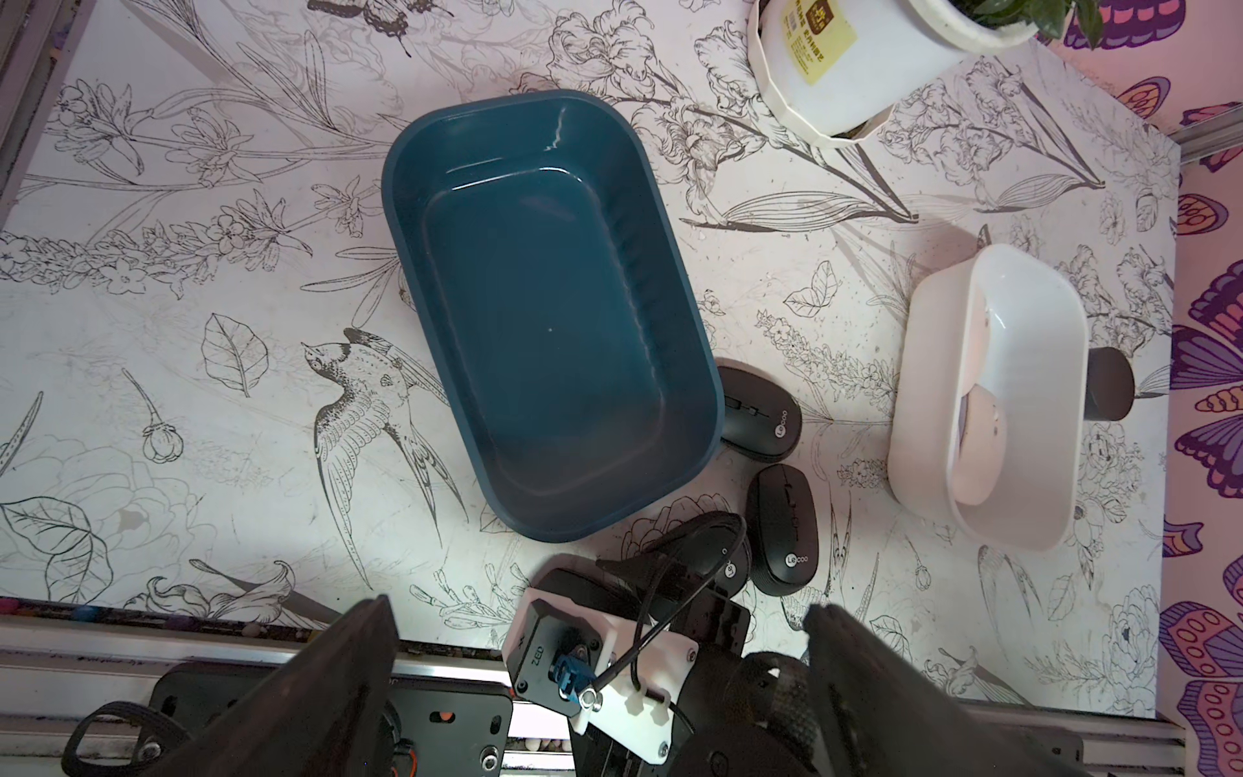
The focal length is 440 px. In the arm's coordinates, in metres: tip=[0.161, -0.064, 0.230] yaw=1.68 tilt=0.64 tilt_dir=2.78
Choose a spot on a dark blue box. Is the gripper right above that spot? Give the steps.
Dark blue box: at (551, 317)
Going straight down, the gripper lands at: (503, 490)
Gap right in the image ≈ 0.034 m
Gap up in the image ≈ 0.115 m
Image right, in the arm's axes = (cos(yaw), sin(yaw)) = (cos(1.68), sin(1.68)) = (-0.109, 0.994)
Image up, in the arm's axes = (-sin(yaw), cos(yaw)) = (-0.994, -0.109)
Move = gap right × image right + gap up × image up = 0.034 × (-0.109, 0.994) + 0.115 × (-0.994, -0.109) = (-0.118, 0.021) m
Target = tip + move = (0.161, -0.064) + (-0.118, 0.021) = (0.043, -0.043) m
Distance to move = √((-0.118)² + 0.021²) = 0.120 m
Lined up (within 0.02 m)? 0.120 ≥ 0.02, so no
